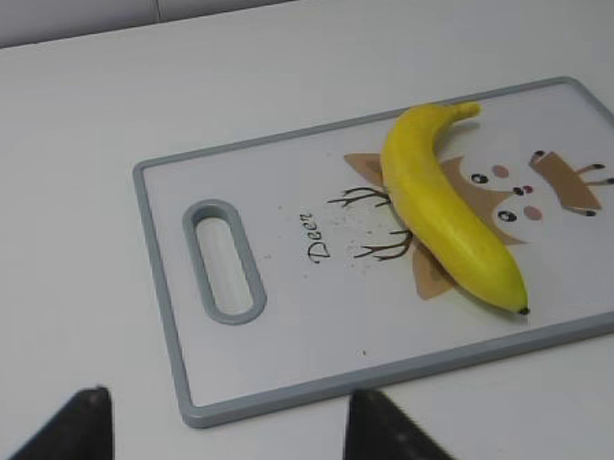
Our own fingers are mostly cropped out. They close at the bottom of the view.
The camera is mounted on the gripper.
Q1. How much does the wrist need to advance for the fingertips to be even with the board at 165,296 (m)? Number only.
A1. 0.293

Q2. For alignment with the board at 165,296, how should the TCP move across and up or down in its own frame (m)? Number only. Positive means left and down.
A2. (0.036, 0.098)

